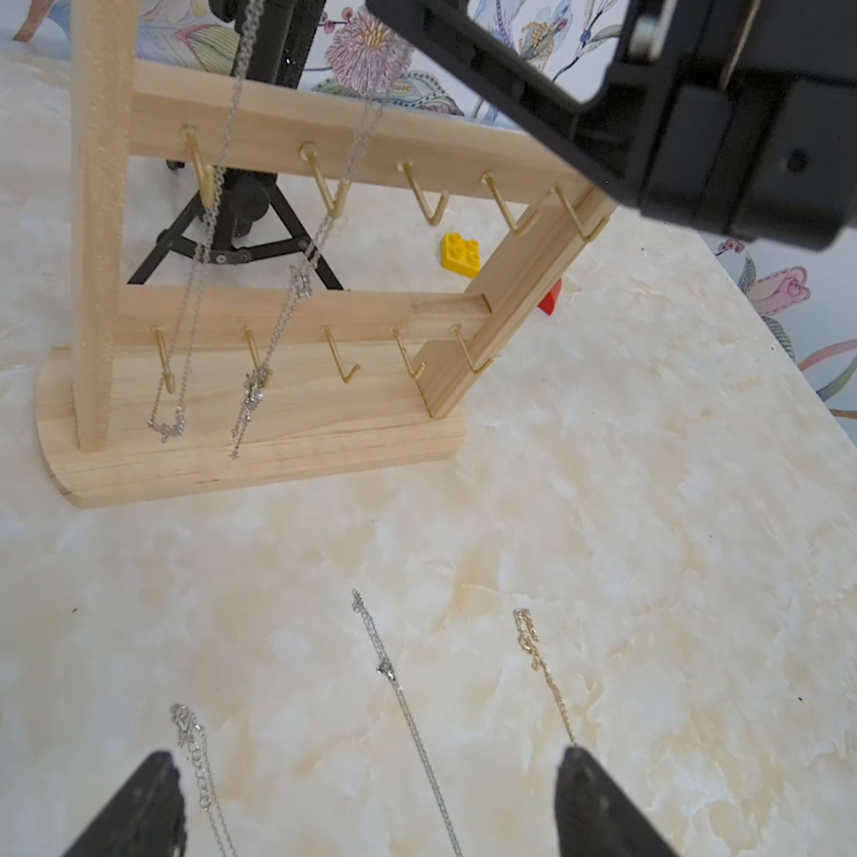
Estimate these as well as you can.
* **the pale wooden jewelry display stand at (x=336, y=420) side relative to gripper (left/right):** Left.
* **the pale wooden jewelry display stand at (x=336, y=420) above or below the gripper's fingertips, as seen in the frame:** Above.
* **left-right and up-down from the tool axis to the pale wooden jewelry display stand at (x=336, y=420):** 2.1 cm left; 6.0 cm down.
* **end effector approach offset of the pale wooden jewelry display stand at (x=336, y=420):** 26.5 cm.
